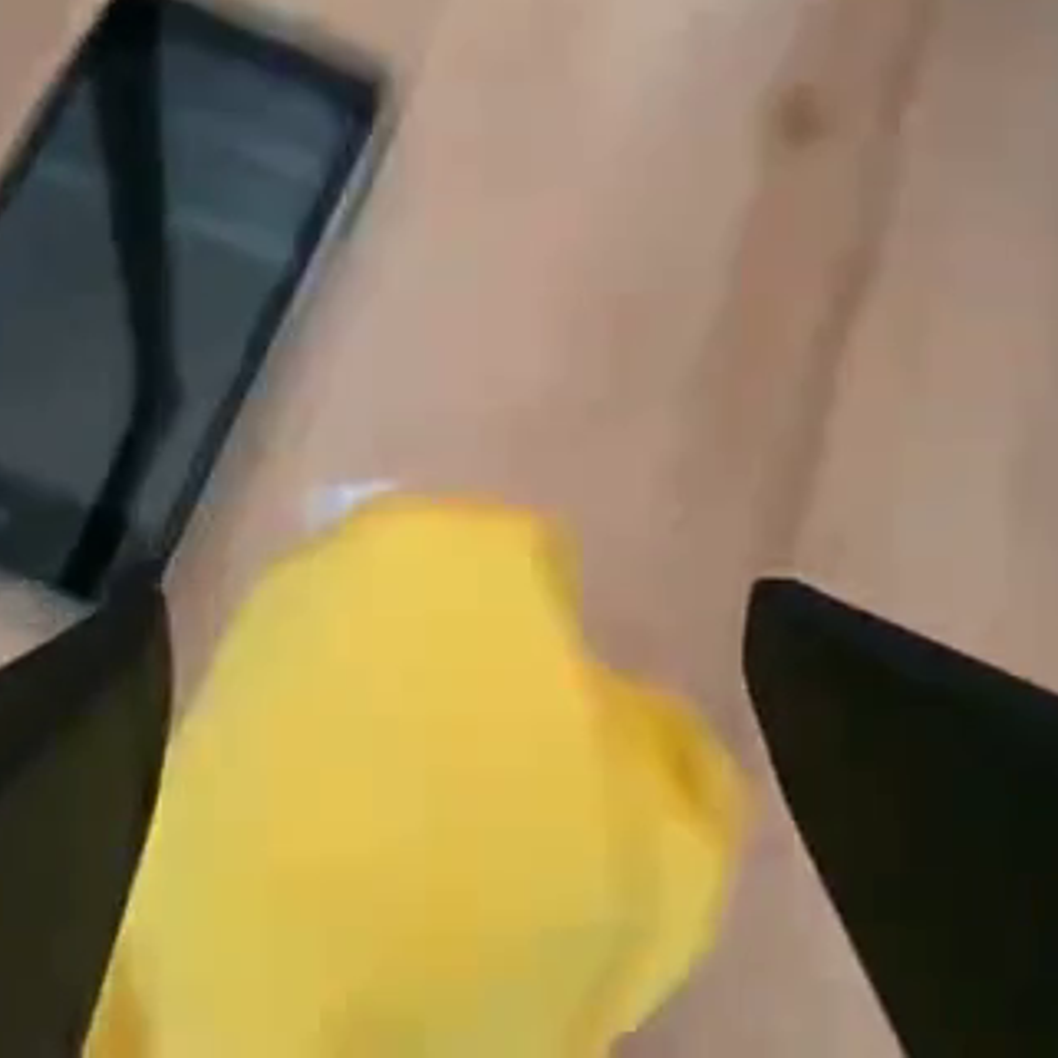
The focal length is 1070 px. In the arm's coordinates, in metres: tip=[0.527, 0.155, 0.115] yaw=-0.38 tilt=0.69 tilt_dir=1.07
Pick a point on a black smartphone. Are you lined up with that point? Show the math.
Black smartphone: pixel (126, 288)
Where the gripper would land if lowered straight down: (366, 736)
Gap right in the picture ≈ -0.057 m
Gap up in the picture ≈ 0.099 m
Picture right, in the arm's axes = (cos(yaw), sin(yaw)) = (cos(-0.38), sin(-0.38)) = (0.929, -0.371)
Picture up, in the arm's axes = (-sin(yaw), cos(yaw)) = (0.371, 0.929)
Move = gap right * picture right + gap up * picture up = -0.057 * (0.929, -0.371) + 0.099 * (0.371, 0.929) = (-0.016, 0.113) m
Target = tip + move = (0.527, 0.155) + (-0.016, 0.113) = (0.511, 0.268) m
Distance to move = sqrt((-0.016)^2 + 0.113^2) = 0.114 m
Lined up (within 0.02 m)? 0.114 >= 0.02, so no
